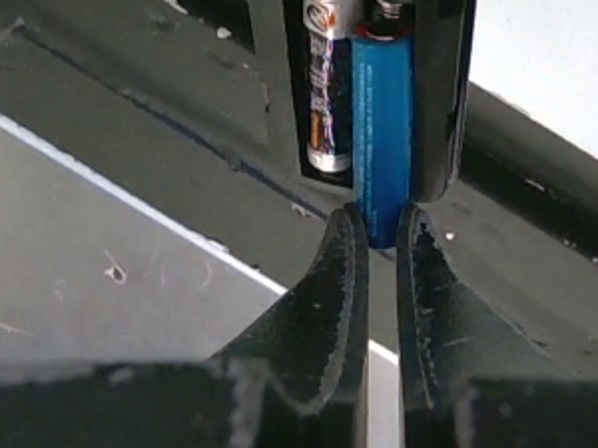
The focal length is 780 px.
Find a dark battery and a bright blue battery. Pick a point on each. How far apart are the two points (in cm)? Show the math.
Dark battery: pixel (333, 6), depth ≈ 12.5 cm
Bright blue battery: pixel (381, 56), depth ≈ 12.7 cm
Offset in the image plane ≈ 1.1 cm
Depth offset = 12.7 - 12.5 = 0.2 cm
Straight-line distance = sqrt(offset in the image plane^2 + depth offset^2) = sqrt(1.1^2 + 0.2^2) = 1.1 cm
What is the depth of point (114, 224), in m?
0.42
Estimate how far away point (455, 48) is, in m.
0.13
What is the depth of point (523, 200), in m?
0.33
